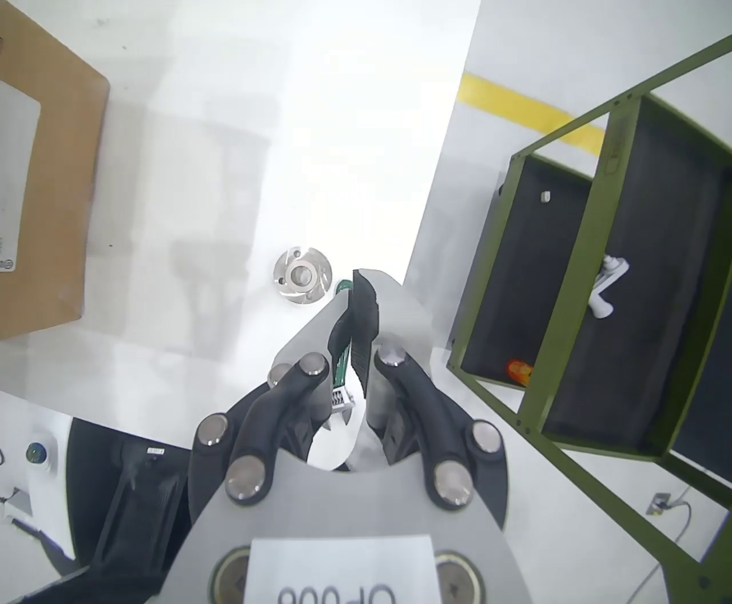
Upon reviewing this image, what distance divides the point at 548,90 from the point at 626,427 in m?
1.035

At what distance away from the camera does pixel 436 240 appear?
0.901m

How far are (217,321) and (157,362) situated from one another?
76mm

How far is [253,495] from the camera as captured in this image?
0.054 m

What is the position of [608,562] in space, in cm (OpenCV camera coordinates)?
(122.9, 129.3, 111.7)

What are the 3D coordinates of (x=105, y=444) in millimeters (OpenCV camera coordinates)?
(-593, 362, 620)

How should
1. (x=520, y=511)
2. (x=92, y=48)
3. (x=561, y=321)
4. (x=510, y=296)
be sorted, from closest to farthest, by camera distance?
(x=92, y=48)
(x=561, y=321)
(x=510, y=296)
(x=520, y=511)

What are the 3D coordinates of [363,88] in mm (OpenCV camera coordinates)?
(9, -195, 253)

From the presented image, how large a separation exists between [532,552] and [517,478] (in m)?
0.406

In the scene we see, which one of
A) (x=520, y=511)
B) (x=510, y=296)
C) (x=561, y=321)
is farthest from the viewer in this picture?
(x=520, y=511)

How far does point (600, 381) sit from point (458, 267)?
19.60 inches

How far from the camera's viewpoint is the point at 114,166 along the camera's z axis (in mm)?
249

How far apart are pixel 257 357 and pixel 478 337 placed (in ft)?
2.351

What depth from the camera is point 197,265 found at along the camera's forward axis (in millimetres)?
265

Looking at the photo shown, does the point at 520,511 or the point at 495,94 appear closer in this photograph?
the point at 495,94

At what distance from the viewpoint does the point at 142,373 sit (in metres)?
0.275

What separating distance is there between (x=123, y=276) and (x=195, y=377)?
12.2cm

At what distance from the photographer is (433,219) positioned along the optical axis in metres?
0.894

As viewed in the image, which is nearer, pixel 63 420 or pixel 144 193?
pixel 144 193

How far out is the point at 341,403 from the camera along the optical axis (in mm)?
279

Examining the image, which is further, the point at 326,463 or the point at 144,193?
the point at 326,463

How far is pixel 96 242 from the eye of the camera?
25.7cm

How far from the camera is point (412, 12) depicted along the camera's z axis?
24.6cm
